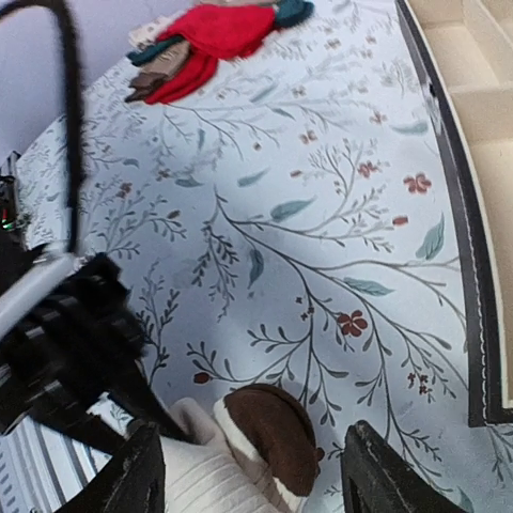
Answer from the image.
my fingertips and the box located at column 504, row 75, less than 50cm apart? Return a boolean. true
